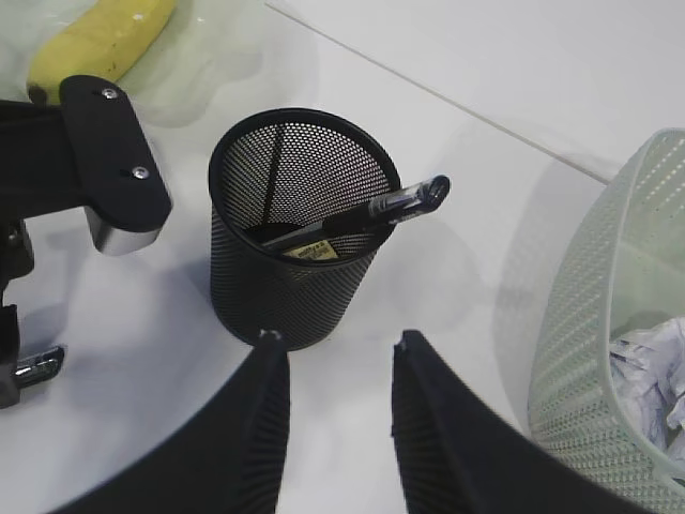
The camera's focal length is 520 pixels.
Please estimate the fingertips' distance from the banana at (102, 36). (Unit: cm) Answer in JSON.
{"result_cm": 29.6}

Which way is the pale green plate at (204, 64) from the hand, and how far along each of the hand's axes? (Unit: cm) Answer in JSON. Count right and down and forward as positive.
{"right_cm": -9.2, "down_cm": -2.8, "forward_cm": 30.4}

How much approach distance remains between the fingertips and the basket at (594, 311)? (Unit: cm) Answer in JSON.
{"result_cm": 10.4}

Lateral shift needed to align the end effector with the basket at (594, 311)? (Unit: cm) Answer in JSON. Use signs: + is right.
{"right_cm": 11.9}

